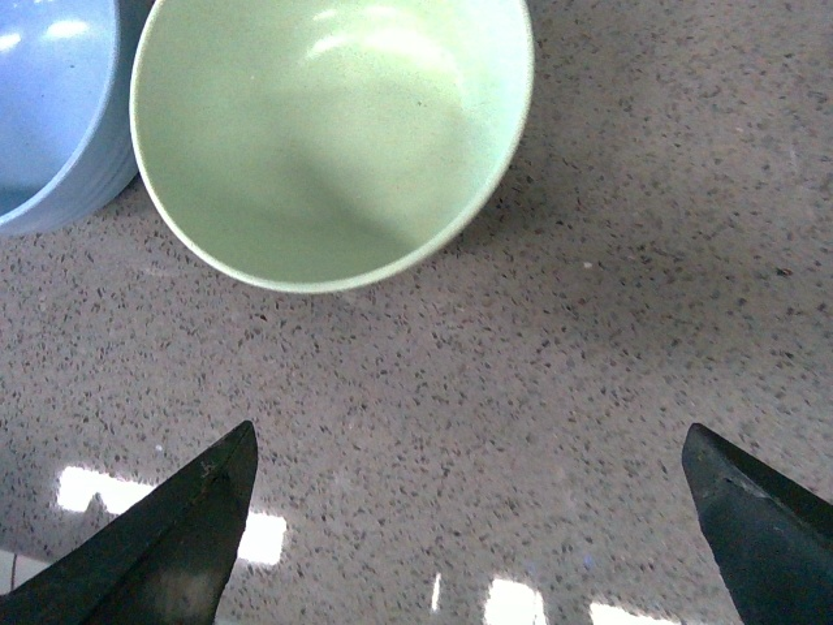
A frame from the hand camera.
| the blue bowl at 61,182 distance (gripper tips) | 168 mm. |
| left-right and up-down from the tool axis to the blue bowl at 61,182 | Left 132 mm; up 21 mm. |
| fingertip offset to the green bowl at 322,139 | Left 49 mm; up 25 mm; forward 154 mm. |
